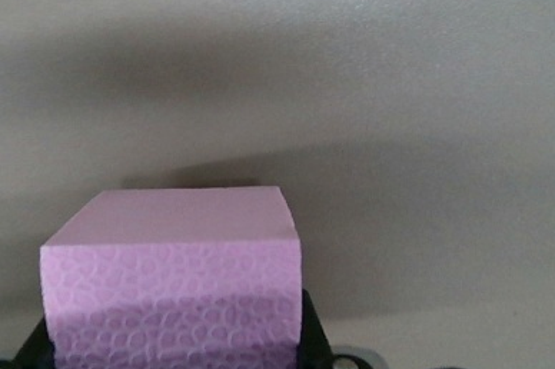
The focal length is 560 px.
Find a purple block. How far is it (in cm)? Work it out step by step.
Position in the image: (170, 286)
Edge pixels: (47, 323), (299, 317)
Apparent span = √((299 - 47)² + (323 - 317)²) = 252 px
Actual span ≈ 5.8 cm
Distance from the camera = focal length × actual span / apparent span = 560 × 5.8 / 252 = 12.9 cm
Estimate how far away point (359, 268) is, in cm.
20.2
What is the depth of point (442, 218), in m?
0.20
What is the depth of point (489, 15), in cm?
18.7
